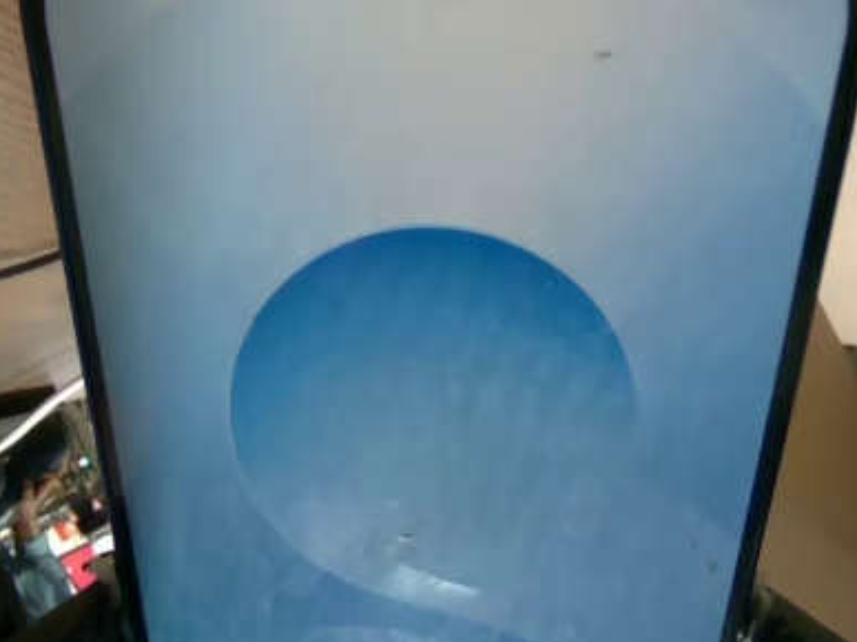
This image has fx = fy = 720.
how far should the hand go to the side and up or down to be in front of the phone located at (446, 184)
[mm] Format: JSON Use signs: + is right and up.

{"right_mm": 2, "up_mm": 57}

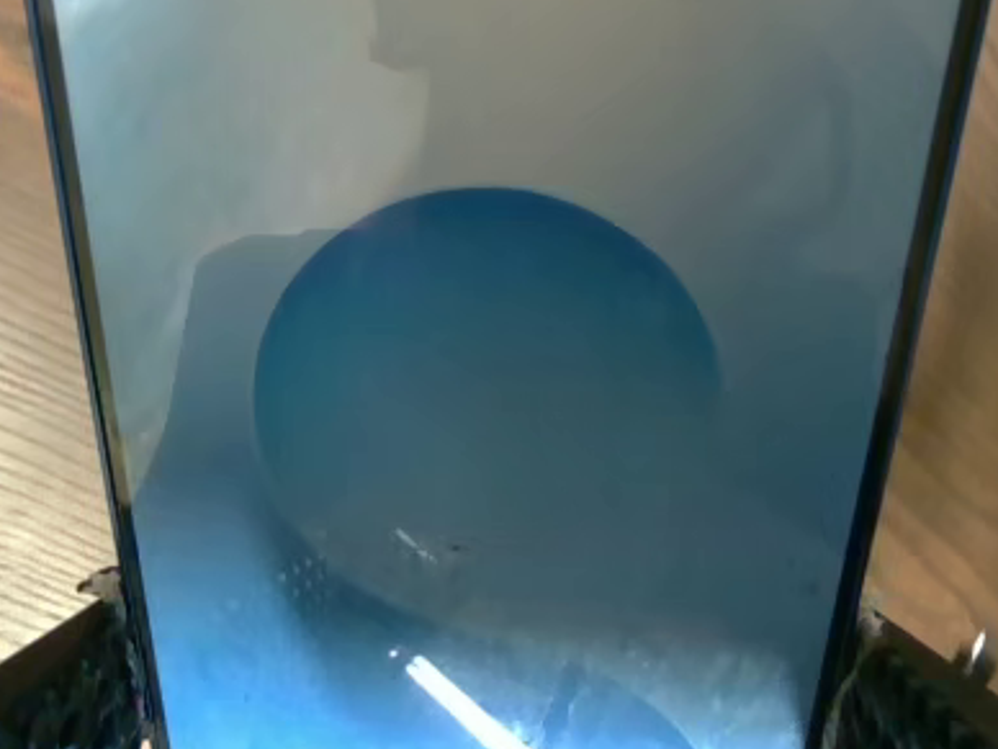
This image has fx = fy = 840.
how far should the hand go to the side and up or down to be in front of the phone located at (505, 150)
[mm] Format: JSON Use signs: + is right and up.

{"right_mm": 2, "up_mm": 57}

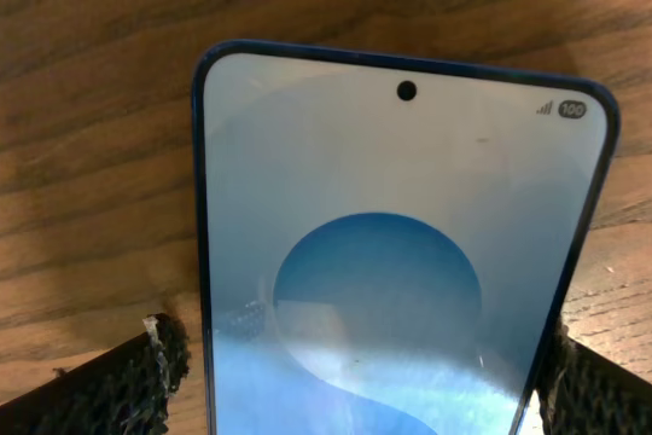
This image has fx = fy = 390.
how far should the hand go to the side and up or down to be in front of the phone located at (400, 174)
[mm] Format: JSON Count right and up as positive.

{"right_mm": 8, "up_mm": 46}

